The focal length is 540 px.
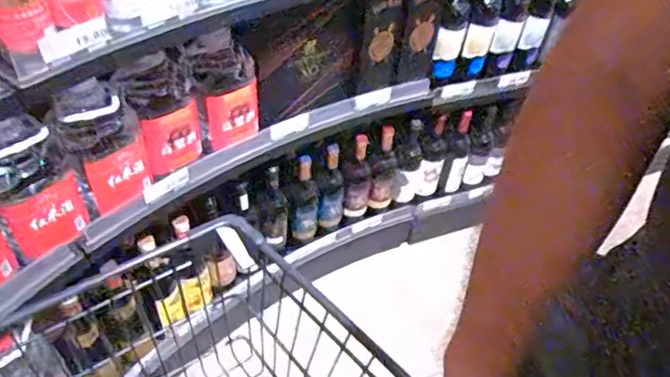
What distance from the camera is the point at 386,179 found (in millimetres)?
1322

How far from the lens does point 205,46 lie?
33.12 inches

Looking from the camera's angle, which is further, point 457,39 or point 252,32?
point 457,39

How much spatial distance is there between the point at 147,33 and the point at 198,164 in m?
0.29

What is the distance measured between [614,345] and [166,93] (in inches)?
27.53

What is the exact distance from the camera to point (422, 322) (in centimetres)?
149.4

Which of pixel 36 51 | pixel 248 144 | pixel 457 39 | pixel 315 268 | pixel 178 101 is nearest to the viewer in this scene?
pixel 36 51

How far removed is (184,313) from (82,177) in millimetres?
397

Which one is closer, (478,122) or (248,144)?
(248,144)

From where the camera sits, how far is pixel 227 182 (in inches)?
41.27

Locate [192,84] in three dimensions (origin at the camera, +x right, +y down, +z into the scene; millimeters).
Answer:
(-233, -170, 878)

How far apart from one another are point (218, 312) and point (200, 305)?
0.161ft

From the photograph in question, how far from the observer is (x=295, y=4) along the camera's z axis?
0.90m

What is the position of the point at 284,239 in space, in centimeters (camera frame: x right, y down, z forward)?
(-11.7, 11.7, 123.0)

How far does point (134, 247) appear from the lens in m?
0.94

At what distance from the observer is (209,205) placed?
1053 millimetres

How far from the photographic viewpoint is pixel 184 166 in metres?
0.96

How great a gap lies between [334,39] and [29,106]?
53.7cm

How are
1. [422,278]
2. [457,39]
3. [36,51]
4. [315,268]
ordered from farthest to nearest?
[422,278], [315,268], [457,39], [36,51]

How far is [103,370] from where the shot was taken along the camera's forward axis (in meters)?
0.99

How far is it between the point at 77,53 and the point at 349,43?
510 mm

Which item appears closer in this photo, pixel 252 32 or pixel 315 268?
pixel 252 32

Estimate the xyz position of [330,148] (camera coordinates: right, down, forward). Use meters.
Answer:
(-0.010, -0.087, 1.177)
